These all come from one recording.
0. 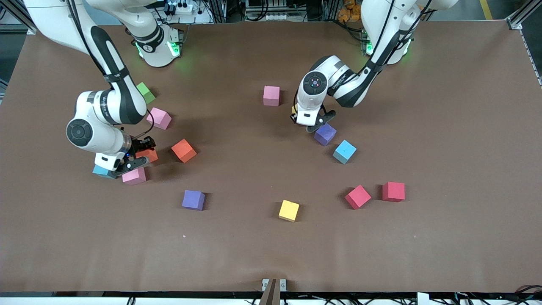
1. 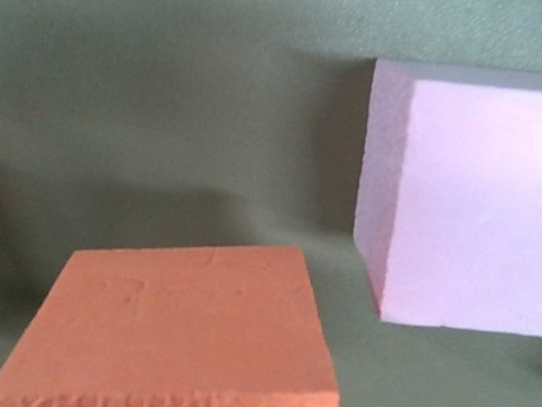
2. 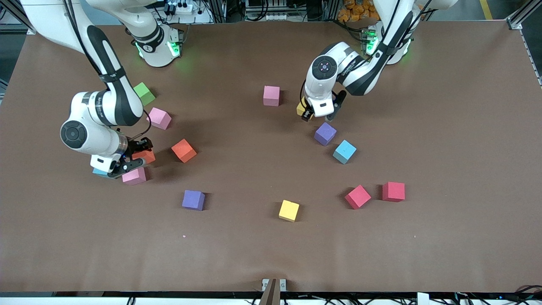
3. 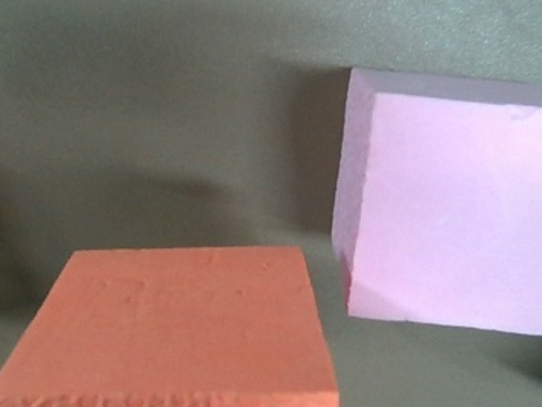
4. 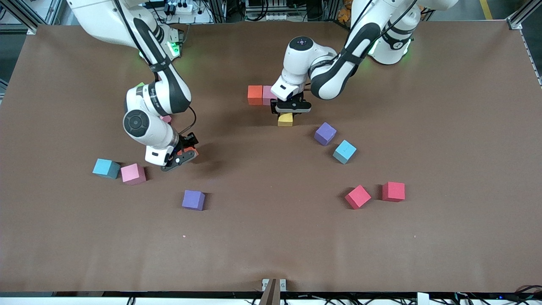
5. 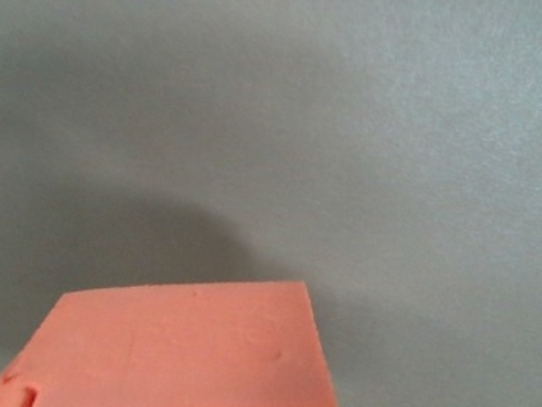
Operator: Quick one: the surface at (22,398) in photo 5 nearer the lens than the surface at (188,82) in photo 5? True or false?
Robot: true
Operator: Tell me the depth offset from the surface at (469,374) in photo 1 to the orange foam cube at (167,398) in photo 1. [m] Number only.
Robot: -0.123
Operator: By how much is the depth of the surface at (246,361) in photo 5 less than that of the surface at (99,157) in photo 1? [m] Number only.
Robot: 0.086
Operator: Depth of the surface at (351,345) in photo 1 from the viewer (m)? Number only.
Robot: 0.215
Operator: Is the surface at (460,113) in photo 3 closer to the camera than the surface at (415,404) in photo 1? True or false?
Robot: true
